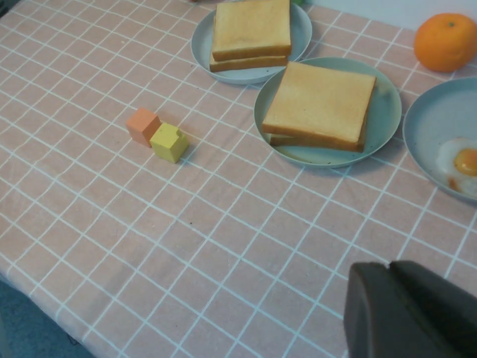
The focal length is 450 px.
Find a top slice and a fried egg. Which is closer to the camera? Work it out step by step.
Top slice: at (252, 30), depth ≈ 64.3 cm
Fried egg: at (469, 159), depth ≈ 53.0 cm
Comparison: 53.0 < 64.3
Closer to the camera: fried egg
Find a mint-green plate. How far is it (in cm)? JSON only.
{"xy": [385, 110], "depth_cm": 59.6}
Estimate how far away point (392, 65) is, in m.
0.645
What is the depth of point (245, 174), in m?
0.587
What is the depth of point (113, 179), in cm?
62.3
